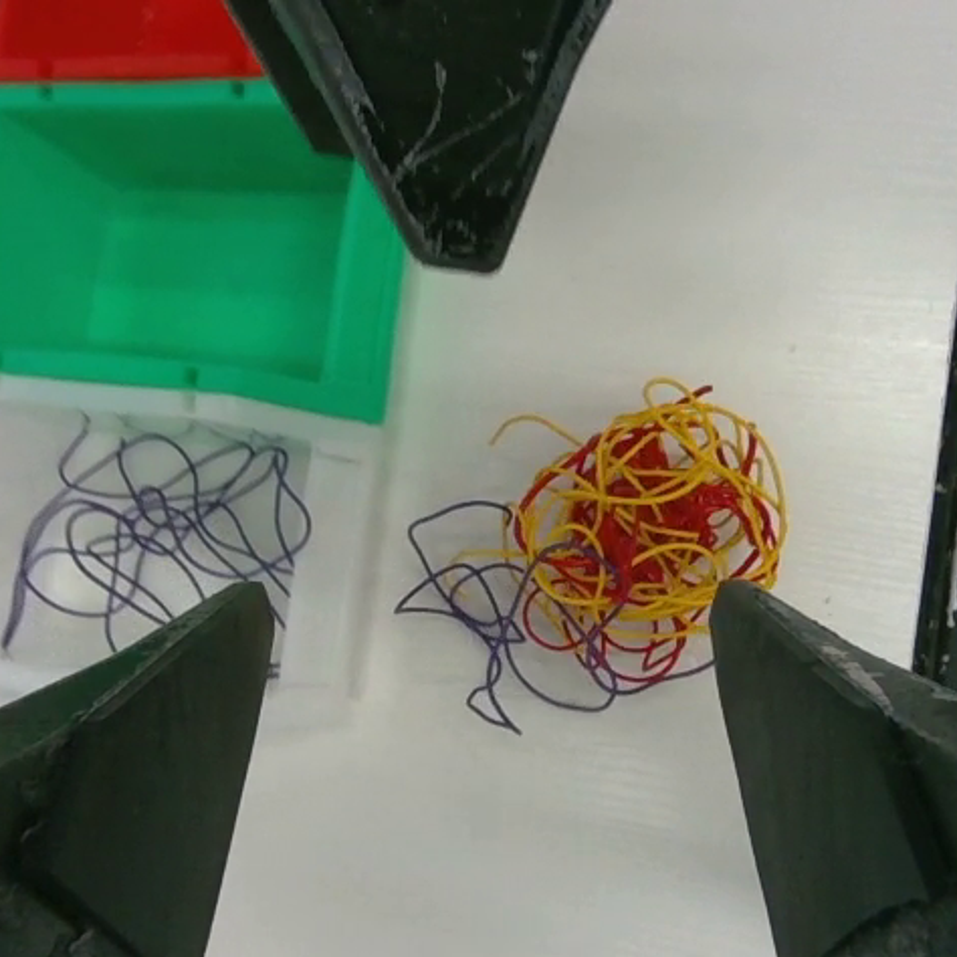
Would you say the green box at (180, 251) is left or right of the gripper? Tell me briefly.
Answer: left
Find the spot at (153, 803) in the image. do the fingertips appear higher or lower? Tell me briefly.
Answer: The fingertips are higher in the image.
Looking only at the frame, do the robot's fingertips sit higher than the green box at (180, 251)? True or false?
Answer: False.
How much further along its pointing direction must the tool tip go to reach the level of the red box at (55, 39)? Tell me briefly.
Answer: 11.3 inches from the fingertips.
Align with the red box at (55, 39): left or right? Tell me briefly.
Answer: Left.
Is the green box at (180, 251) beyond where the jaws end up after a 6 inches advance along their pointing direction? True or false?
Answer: True.
